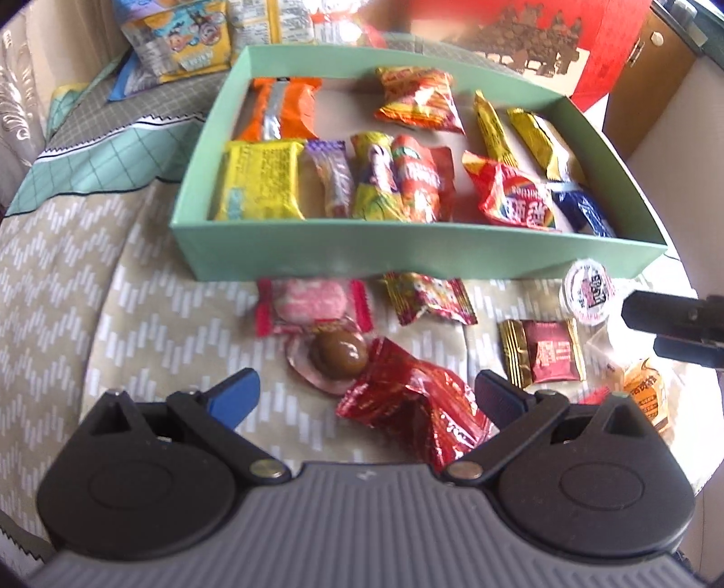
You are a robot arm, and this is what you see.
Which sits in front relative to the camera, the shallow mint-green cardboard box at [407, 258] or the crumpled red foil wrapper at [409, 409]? crumpled red foil wrapper
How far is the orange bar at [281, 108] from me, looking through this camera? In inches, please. 10
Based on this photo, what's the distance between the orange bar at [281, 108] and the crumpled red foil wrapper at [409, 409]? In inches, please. 10
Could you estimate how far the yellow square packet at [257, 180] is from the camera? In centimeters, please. 21
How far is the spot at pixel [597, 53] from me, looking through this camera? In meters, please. 0.41
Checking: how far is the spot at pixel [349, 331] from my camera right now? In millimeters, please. 184
